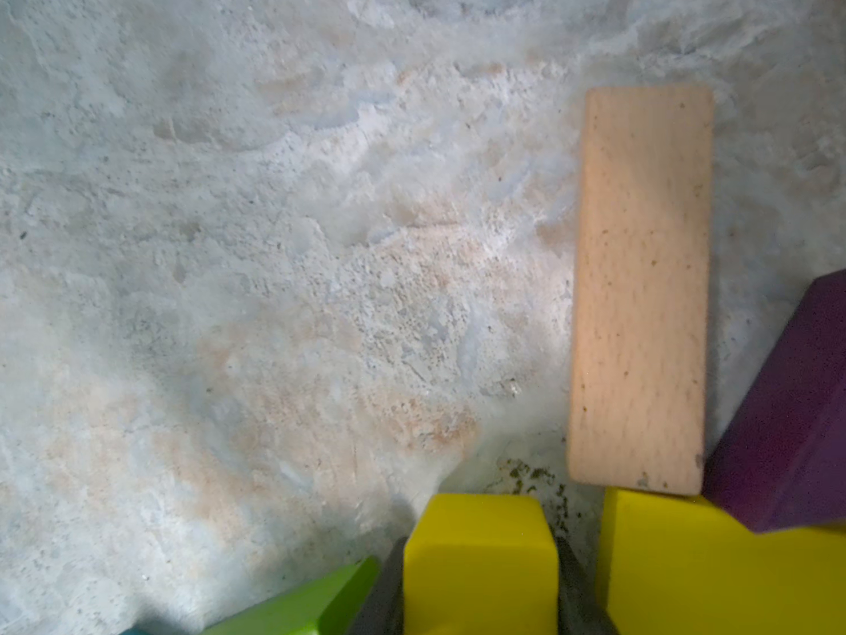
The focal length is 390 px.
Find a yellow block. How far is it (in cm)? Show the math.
Position in the image: (482, 573)
Endpoints: (403, 590), (557, 590)
Apparent size = 557 - 403 = 154 px
Real size: about 2.9 cm
Distance from the camera = focal length * real size / apparent size = 390 * 2.9 / 154 = 7.3 cm
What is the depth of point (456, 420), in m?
0.109
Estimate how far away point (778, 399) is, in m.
0.085
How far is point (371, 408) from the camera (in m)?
0.112
